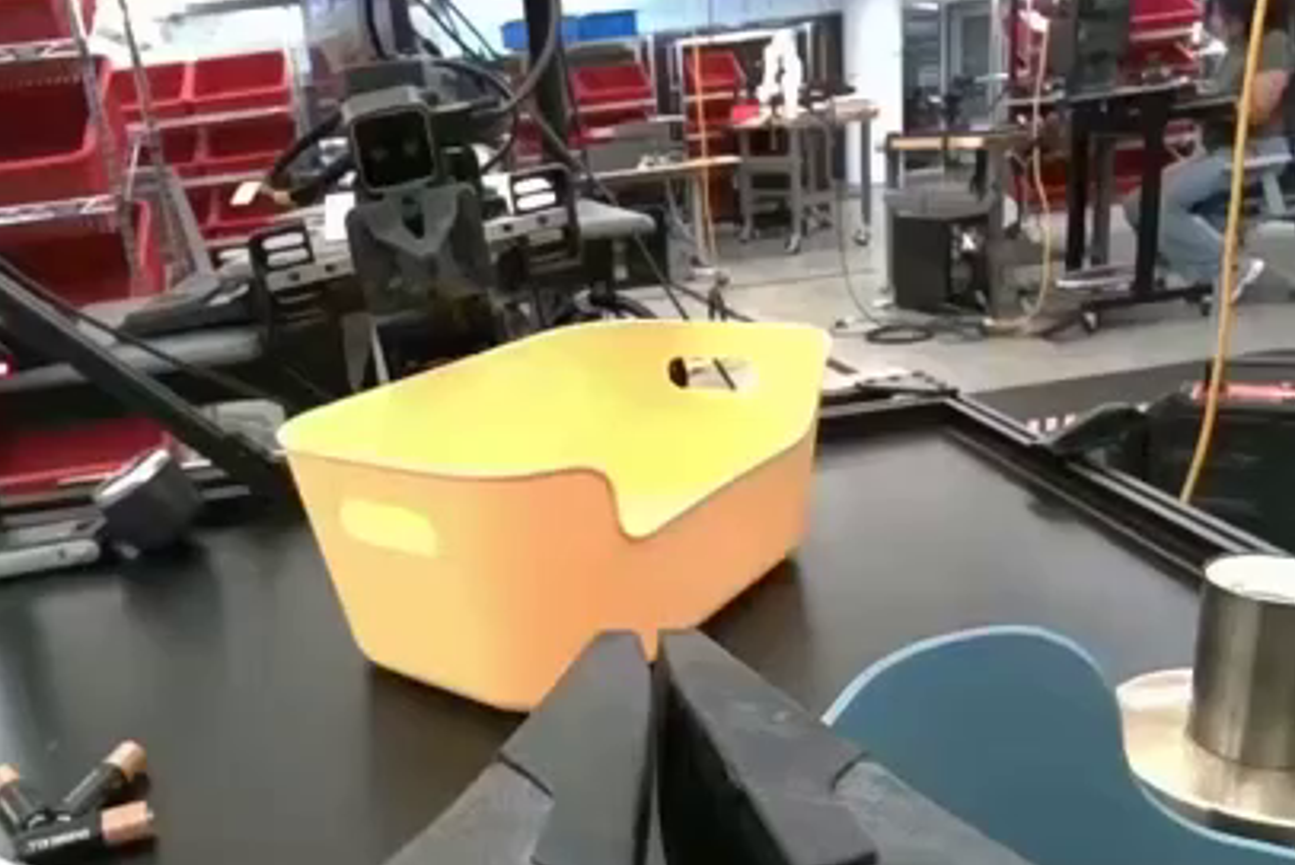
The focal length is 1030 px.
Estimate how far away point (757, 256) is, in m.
4.794
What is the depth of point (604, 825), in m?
0.065
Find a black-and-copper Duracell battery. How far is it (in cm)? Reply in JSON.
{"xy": [106, 780], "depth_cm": 43.3}
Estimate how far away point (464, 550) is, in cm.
42.9
